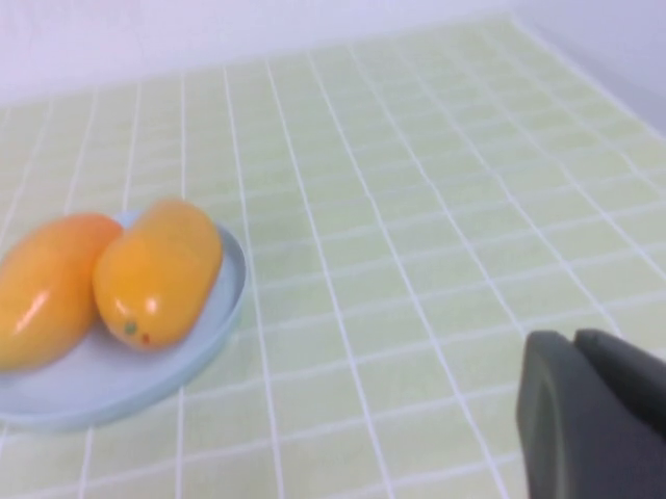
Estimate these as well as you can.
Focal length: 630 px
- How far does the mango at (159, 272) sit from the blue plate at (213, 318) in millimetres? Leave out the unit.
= 56
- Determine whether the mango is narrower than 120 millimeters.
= Yes.
